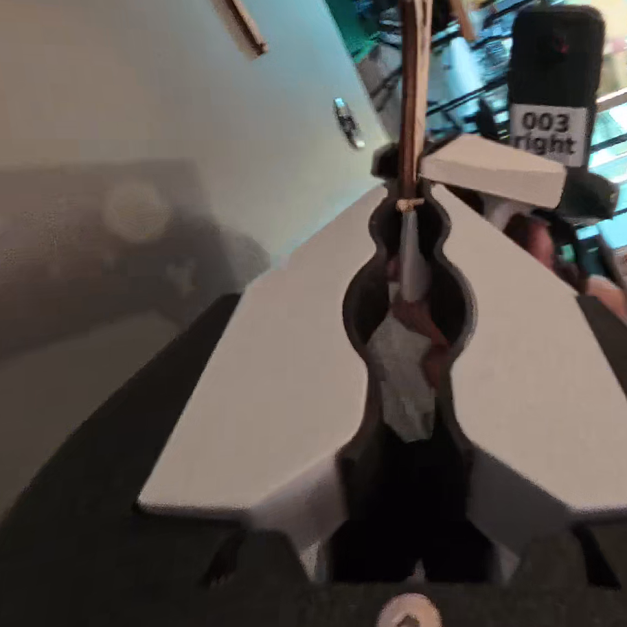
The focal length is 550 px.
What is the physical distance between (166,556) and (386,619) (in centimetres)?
2.5

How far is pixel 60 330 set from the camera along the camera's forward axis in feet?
0.441

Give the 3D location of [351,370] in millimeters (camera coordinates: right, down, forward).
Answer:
(7, 8, 83)

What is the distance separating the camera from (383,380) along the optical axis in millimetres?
272

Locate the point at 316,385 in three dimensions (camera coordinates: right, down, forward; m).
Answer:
(0.001, 0.010, 0.082)

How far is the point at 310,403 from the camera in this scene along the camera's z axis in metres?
0.080

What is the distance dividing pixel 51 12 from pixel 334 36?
10.43 inches

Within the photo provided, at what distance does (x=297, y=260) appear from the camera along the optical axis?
4.20 inches

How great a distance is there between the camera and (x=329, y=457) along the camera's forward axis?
0.237ft

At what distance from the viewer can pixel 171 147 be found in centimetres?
18.4

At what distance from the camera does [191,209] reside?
0.184 metres

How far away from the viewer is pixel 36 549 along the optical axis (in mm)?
70

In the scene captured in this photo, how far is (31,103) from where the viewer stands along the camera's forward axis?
0.143m

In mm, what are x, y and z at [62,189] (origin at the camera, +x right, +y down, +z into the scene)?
(-58, -31, 145)
